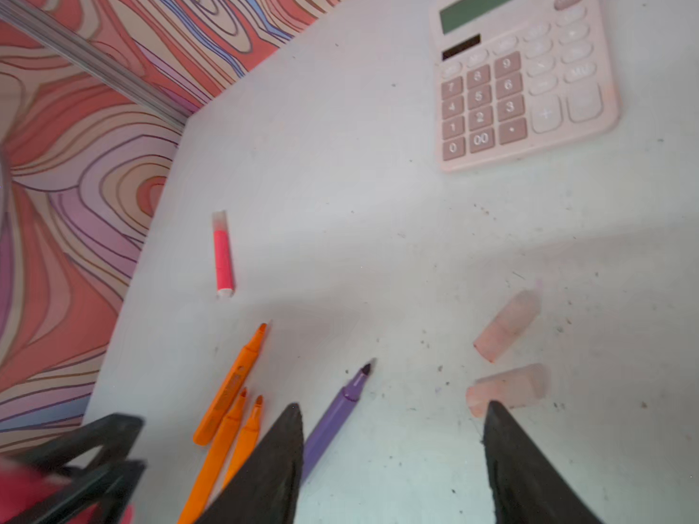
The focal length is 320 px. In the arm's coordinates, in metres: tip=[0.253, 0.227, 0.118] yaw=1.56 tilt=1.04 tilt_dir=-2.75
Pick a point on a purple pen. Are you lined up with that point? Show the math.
Purple pen: at (341, 408)
Going straight down, the gripper lands at: (496, 411)
Gap right in the picture: about -0.105 m
Gap up in the picture: about 0.002 m
Picture right, in the arm's axes = (cos(yaw), sin(yaw)) = (cos(1.56), sin(1.56)) = (0.011, 1.000)
Picture up, in the arm's axes = (-sin(yaw), cos(yaw)) = (-1.000, 0.011)
Move = gap right * picture right + gap up * picture up = -0.105 * (0.011, 1.000) + 0.002 * (-1.000, 0.011) = (-0.003, -0.105) m
Target = tip + move = (0.253, 0.227) + (-0.003, -0.105) = (0.250, 0.122) m
Distance to move = sqrt((-0.003)^2 + (-0.105)^2) = 0.105 m
Lined up (within 0.02 m)? 0.105 >= 0.02, so no
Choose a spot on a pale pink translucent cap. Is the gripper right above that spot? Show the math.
Pale pink translucent cap: at (515, 316)
Going straight down, the gripper lands at: (496, 411)
Gap right in the picture: about 0.020 m
Gap up in the picture: about 0.046 m
Picture right, in the arm's axes = (cos(yaw), sin(yaw)) = (cos(1.56), sin(1.56)) = (0.011, 1.000)
Picture up, in the arm's axes = (-sin(yaw), cos(yaw)) = (-1.000, 0.011)
Move = gap right * picture right + gap up * picture up = 0.020 * (0.011, 1.000) + 0.046 * (-1.000, 0.011) = (-0.046, 0.021) m
Target = tip + move = (0.253, 0.227) + (-0.046, 0.021) = (0.207, 0.248) m
Distance to move = sqrt((-0.046)^2 + 0.021^2) = 0.051 m
Lined up (within 0.02 m)? 0.051 >= 0.02, so no
